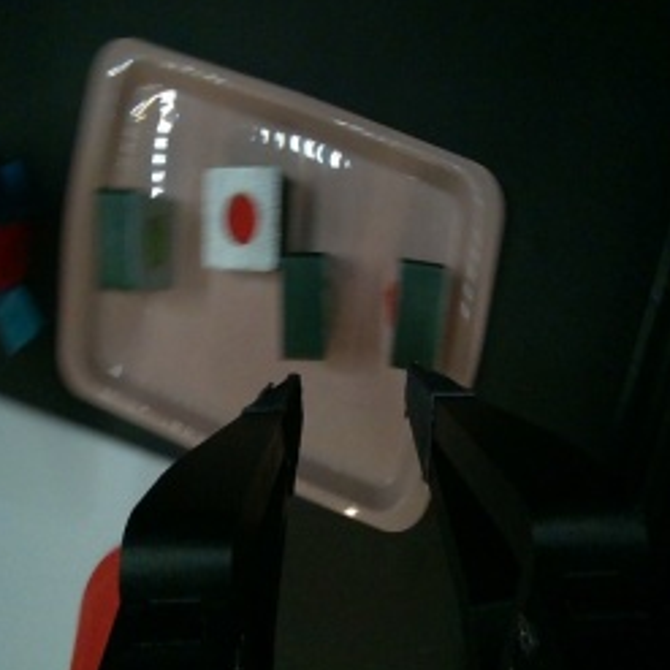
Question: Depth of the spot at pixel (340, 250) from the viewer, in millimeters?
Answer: 264

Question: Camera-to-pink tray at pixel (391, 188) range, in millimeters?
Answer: 257

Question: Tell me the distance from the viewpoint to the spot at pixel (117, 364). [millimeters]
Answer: 288

